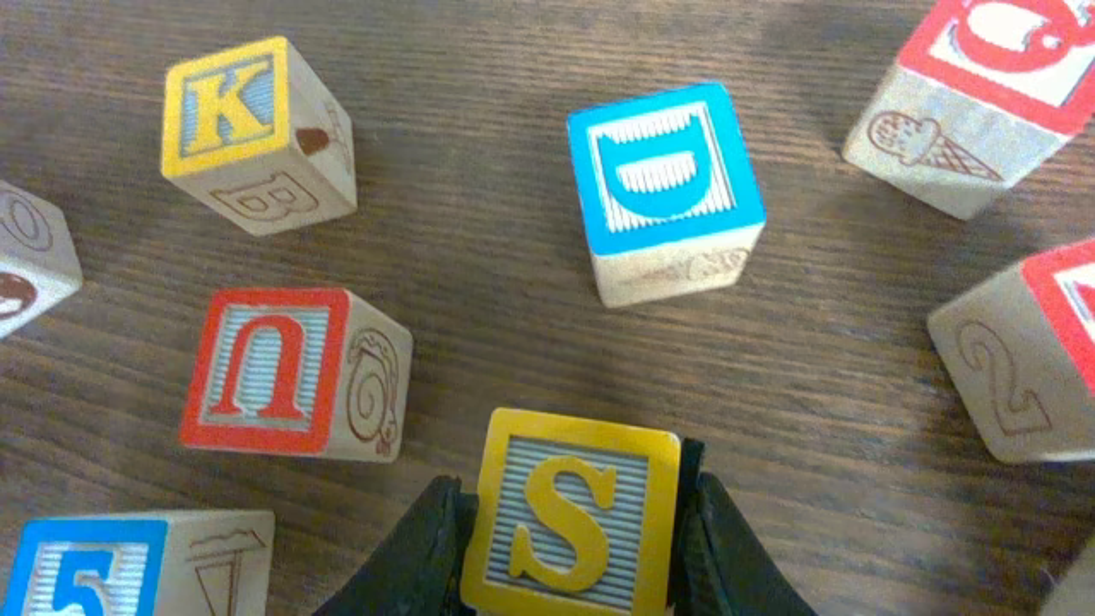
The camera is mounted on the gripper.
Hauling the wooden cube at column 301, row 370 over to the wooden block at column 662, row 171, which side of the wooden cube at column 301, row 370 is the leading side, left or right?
Right

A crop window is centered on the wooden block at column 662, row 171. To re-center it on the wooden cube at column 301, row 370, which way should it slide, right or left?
Left

